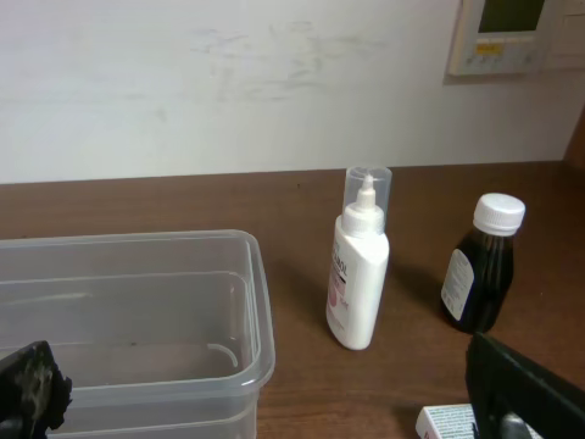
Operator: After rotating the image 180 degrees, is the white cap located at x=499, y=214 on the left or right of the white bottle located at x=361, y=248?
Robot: left
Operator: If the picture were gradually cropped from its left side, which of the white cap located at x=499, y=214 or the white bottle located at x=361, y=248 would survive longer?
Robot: the white cap
